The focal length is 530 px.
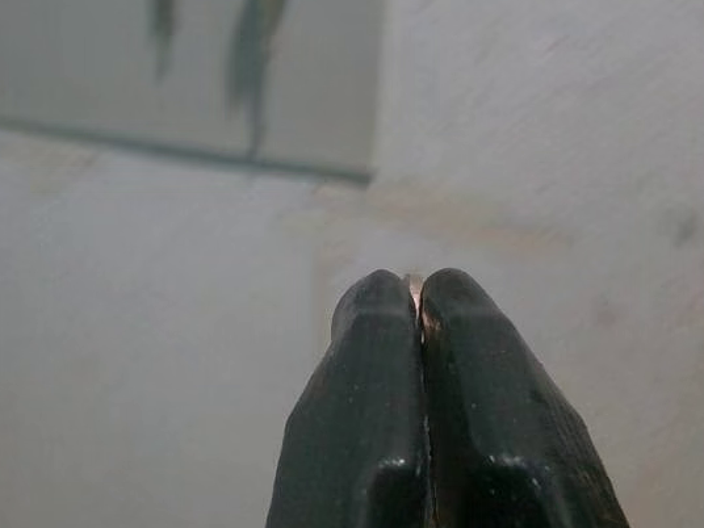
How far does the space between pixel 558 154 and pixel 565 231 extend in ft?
0.142

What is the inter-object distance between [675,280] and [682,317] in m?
0.023

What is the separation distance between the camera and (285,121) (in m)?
0.296

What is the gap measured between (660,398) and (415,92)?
231 mm

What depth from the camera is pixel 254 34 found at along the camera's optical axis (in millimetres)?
278

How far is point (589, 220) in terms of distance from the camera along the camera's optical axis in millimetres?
287

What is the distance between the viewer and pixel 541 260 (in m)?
0.300

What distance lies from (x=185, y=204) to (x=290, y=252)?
0.072 meters

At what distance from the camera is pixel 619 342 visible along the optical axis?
1.010 feet

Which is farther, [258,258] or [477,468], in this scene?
[258,258]

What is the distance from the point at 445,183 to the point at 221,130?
13.0 centimetres

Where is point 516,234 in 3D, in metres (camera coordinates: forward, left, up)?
(0.298, -0.093, 0.017)

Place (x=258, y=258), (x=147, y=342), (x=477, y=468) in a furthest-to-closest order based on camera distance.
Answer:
(x=147, y=342)
(x=258, y=258)
(x=477, y=468)

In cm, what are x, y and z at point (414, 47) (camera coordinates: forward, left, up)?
(27.0, -3.2, 11.0)

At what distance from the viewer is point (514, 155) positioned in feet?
0.927

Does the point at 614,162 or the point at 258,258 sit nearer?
the point at 614,162

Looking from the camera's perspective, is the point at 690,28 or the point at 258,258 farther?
the point at 258,258

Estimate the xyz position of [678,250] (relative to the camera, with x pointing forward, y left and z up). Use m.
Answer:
(0.283, -0.176, 0.008)

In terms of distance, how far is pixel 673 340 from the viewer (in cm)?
30.1

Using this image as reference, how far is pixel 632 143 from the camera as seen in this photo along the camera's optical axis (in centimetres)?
26.9

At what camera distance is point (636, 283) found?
0.294 metres

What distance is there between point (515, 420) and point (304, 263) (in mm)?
278

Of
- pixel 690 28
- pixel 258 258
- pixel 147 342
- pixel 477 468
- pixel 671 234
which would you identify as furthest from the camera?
pixel 147 342
